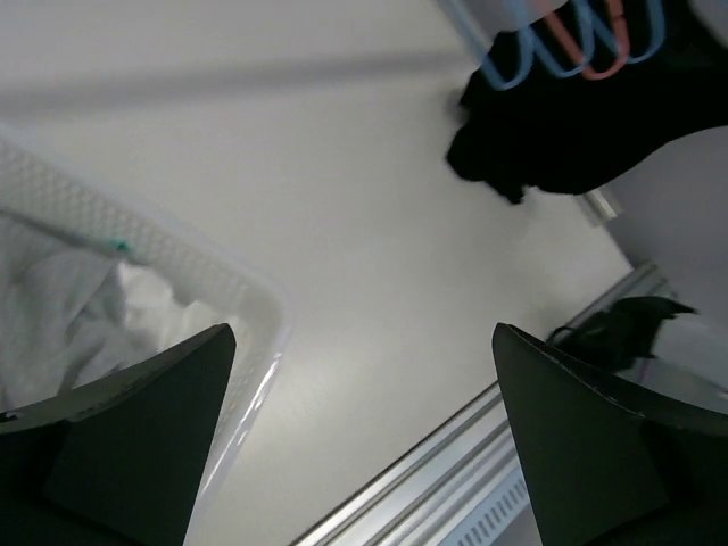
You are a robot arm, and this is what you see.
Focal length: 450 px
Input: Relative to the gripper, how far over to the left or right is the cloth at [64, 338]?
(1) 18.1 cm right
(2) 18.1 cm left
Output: (2)
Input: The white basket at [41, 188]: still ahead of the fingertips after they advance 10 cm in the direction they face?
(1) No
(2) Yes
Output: (2)
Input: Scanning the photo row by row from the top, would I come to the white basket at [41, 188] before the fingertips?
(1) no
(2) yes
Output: (2)
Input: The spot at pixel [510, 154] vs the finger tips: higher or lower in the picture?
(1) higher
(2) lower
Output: (1)
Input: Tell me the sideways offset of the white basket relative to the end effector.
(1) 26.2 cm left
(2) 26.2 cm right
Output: (1)
